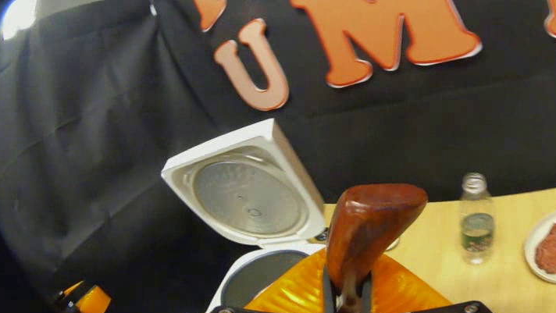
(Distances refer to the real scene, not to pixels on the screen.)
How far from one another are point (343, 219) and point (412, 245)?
502mm

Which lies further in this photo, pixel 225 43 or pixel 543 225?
pixel 225 43

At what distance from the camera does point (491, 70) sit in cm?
30.8

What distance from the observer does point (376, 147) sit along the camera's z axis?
1.913ft

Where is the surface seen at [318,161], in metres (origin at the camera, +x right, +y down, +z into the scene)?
(0.119, 0.019, 0.725)

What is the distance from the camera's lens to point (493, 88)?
0.324 meters

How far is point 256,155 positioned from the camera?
314 mm

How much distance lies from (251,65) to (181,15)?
1.329 feet

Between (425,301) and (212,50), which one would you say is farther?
(212,50)

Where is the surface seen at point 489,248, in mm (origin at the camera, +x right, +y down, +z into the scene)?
(332, 193, 278)

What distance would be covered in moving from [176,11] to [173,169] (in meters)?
0.727

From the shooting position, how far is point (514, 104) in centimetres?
30.8

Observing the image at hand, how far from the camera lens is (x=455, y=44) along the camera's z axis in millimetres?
326

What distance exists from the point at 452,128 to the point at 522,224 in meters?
0.295

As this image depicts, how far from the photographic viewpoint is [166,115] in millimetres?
840

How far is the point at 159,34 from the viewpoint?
29.60 inches

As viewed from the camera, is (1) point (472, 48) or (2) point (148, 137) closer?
(1) point (472, 48)

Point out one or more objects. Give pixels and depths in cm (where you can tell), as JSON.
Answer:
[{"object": "plastic bottle", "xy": [475, 229], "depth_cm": 27.4}, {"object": "wooden spoon", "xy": [373, 221], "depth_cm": 7.5}, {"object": "table", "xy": [545, 311]}, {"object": "open rice cooker", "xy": [249, 201], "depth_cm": 38.5}]
